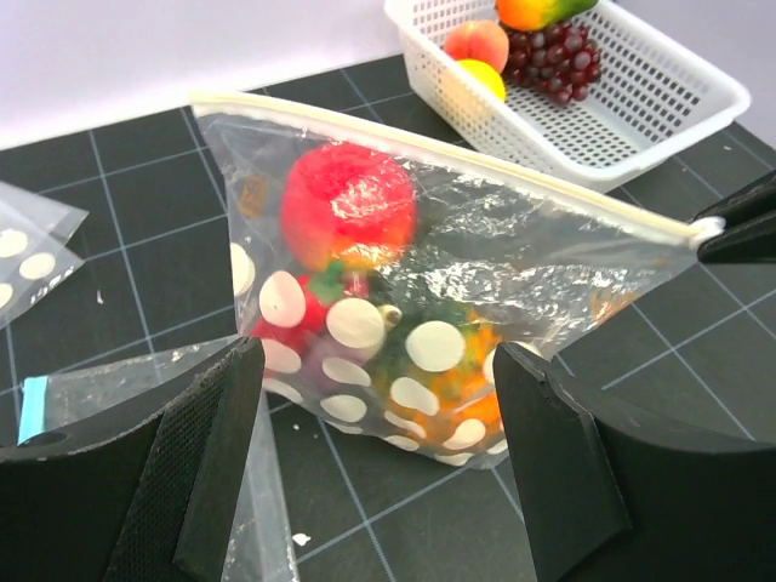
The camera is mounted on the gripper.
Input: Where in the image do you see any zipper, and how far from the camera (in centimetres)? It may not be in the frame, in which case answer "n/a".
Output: (449,158), 20 cm
